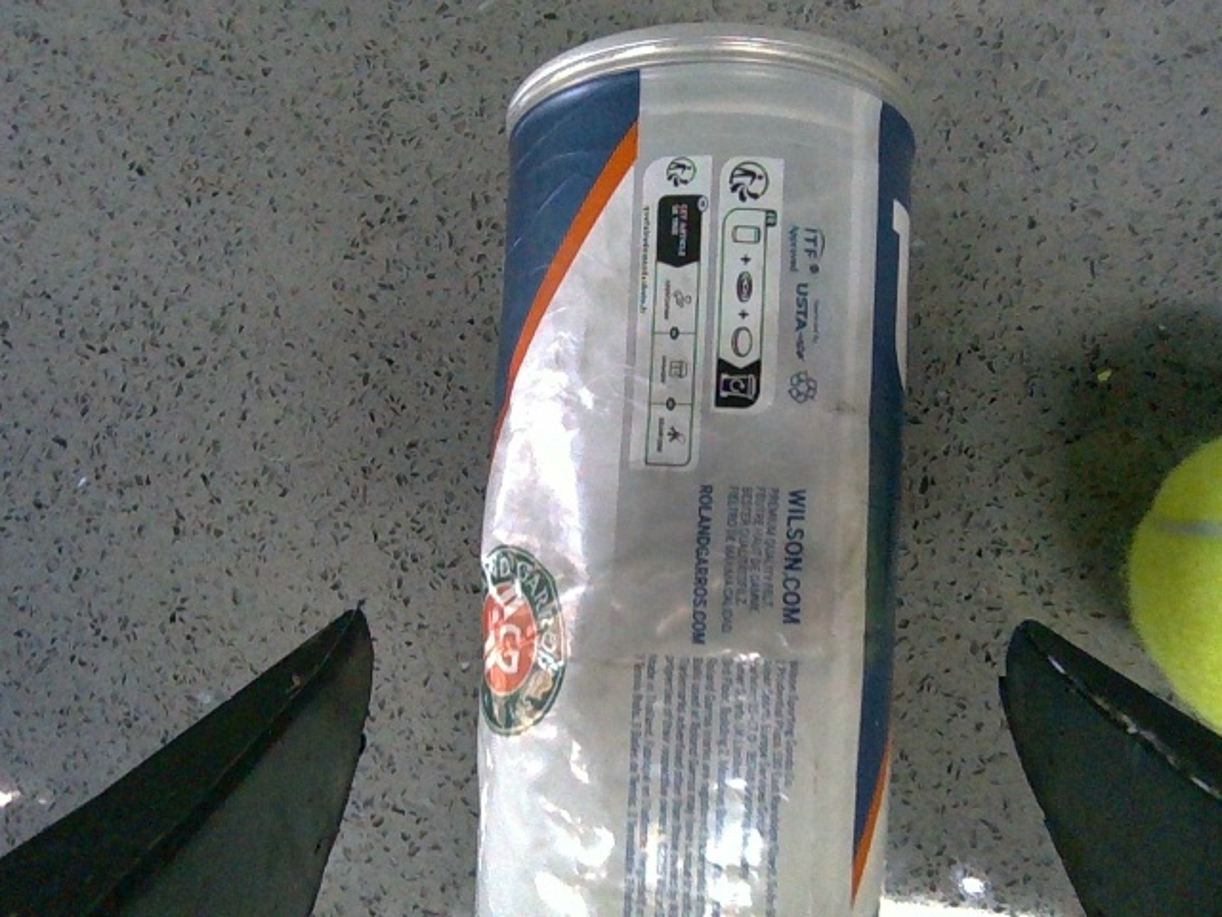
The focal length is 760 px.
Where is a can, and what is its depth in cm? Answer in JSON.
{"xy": [694, 486], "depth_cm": 10.8}
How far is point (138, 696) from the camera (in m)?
0.188
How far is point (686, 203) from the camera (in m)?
0.109
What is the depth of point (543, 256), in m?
0.118
